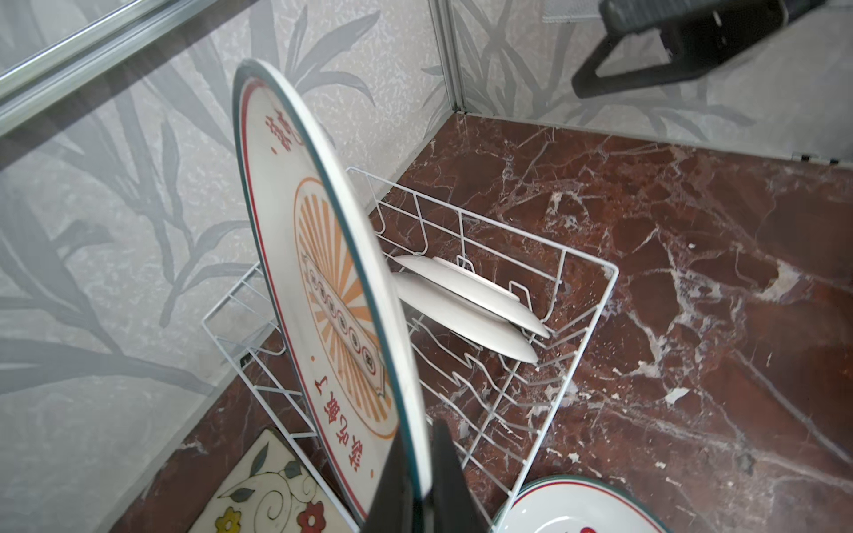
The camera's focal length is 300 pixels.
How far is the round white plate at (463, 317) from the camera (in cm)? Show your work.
Actual size ~ 2.8 cm
Opposite edges: (457, 332), (472, 303)
Size in pixels = sqrt((472 - 457)**2 + (332 - 303)**2) = 33 px
Depth = focal length * actual size / size in pixels = 300 * 2.8 / 33 = 25.5 cm
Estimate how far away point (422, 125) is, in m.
0.750
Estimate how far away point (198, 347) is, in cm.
49.3
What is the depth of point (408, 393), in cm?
6.2
